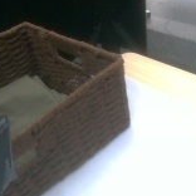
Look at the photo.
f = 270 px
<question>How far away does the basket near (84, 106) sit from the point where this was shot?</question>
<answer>It's roughly 34.0 cm from the lens.</answer>
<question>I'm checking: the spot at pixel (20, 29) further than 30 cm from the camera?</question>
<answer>yes</answer>
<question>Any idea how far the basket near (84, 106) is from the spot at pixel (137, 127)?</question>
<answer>Approximately 12.0 cm.</answer>
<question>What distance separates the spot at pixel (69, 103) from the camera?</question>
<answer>It's 32.0 cm away.</answer>
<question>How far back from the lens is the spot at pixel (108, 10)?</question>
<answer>About 151.5 cm from the camera.</answer>
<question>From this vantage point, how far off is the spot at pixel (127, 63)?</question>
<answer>Looks like 59.8 cm.</answer>
